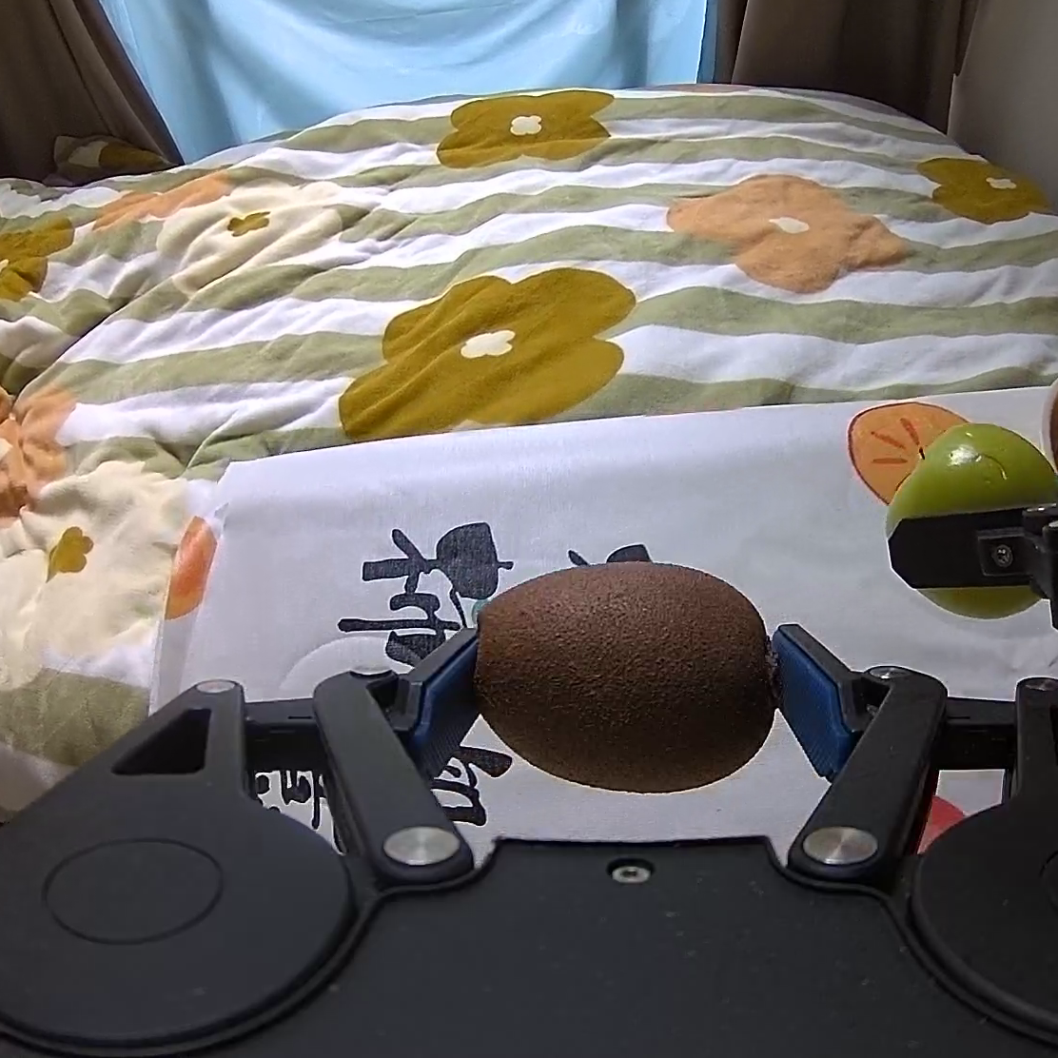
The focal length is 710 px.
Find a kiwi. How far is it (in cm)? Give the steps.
Location: (624, 677)
Edge pixels: (475, 677), (772, 677)
Apparent size = 772 − 475 = 297 px
Actual size ≈ 5.5 cm
Distance from the camera = focal length × actual size ÷ apparent size = 710 × 5.5 ÷ 297 = 13.1 cm
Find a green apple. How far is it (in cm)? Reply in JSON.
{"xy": [978, 467], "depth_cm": 17.0}
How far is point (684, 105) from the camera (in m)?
1.05
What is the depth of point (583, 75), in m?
1.36
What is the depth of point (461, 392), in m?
0.62
